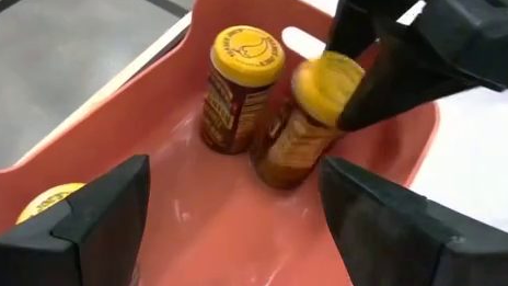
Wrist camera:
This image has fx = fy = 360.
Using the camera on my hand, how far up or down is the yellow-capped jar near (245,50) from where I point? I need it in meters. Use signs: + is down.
-0.011

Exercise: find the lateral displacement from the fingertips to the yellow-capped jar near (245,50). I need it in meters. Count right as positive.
+0.016

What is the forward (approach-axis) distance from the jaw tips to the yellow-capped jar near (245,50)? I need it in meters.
0.142

